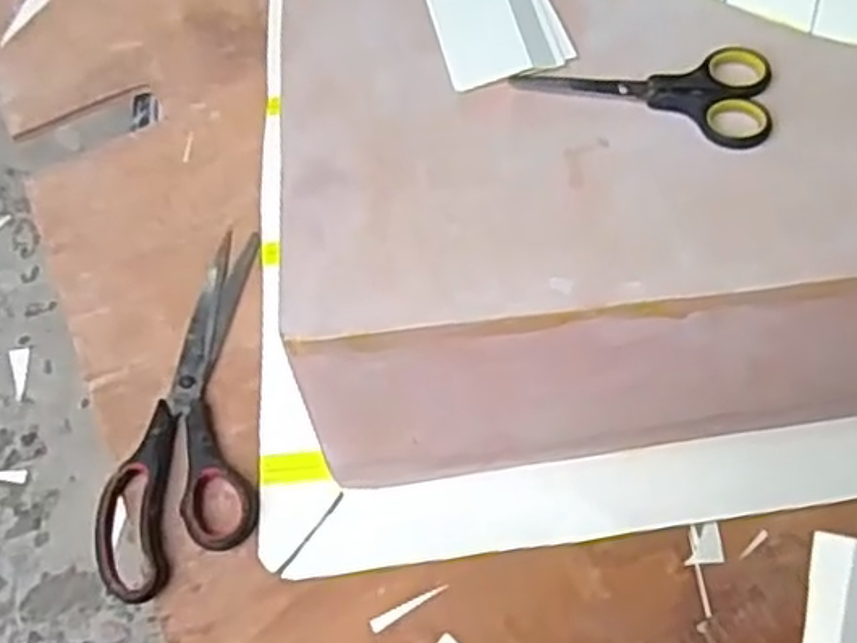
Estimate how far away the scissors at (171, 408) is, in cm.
58.2
